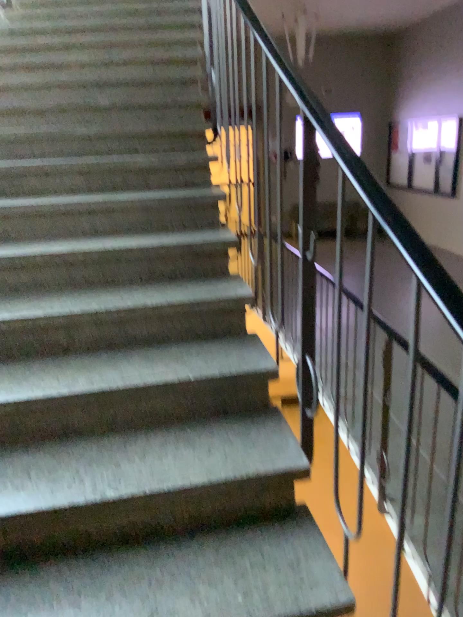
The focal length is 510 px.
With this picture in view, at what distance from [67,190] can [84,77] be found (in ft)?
4.28

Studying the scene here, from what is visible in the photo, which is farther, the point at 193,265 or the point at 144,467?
the point at 193,265

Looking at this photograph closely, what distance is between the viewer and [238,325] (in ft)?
6.22

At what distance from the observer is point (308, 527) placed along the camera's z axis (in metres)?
1.40

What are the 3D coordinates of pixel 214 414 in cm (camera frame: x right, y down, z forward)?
(-5, 36, 165)

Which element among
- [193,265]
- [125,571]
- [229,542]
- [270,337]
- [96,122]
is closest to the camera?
[125,571]

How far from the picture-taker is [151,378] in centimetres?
162

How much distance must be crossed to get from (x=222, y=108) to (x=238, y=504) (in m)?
1.48

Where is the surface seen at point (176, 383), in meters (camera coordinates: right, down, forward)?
(-0.17, 0.26, 1.62)

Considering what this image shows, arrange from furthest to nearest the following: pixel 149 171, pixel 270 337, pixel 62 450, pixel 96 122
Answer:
pixel 96 122 → pixel 149 171 → pixel 270 337 → pixel 62 450

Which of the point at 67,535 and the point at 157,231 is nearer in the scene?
the point at 67,535

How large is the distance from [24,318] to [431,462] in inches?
64.1

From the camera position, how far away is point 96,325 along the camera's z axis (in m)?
1.78

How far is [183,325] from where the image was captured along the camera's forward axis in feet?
6.08

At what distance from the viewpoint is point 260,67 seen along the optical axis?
5.34ft

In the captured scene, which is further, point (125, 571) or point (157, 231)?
point (157, 231)

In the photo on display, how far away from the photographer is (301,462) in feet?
4.72

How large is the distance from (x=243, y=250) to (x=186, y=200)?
0.64 m

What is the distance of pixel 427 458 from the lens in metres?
2.07

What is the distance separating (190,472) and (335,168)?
0.87 m

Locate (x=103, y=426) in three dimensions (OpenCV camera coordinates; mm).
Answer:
(-393, 387, 1582)

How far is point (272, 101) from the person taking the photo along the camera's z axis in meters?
1.51

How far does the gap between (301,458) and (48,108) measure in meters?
2.56
